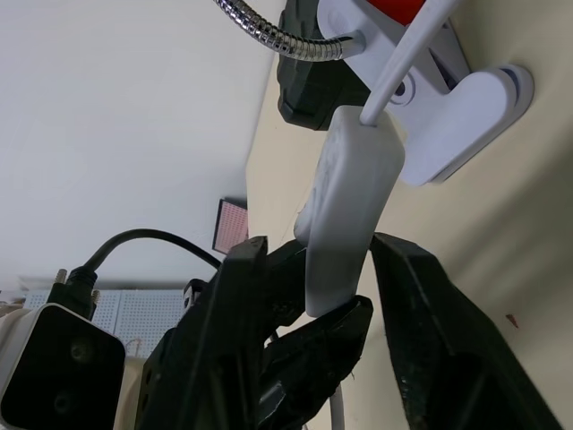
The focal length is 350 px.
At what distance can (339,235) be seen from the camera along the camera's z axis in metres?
0.08

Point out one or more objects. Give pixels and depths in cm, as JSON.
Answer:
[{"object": "switch", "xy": [354, 205], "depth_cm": 7.8}]

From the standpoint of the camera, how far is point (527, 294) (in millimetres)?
129

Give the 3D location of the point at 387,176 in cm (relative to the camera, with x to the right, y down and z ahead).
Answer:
(2.2, -0.8, 7.5)

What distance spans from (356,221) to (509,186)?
0.10m

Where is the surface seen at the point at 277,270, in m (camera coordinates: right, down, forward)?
(-0.001, 0.018, 0.111)

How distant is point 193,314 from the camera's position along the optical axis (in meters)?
0.07

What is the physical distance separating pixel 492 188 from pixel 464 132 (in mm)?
27

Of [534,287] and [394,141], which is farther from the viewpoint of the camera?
[534,287]

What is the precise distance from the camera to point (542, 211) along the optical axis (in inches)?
5.01

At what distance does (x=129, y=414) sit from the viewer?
0.472 feet

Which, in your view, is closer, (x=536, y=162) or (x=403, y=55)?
(x=403, y=55)

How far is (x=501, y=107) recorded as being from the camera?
5.11 inches

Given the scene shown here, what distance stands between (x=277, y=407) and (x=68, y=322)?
0.263ft

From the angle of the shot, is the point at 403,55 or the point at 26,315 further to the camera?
the point at 26,315

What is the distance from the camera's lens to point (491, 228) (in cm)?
14.8

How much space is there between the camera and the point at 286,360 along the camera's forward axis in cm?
9.8

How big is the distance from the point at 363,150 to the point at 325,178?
0.036ft
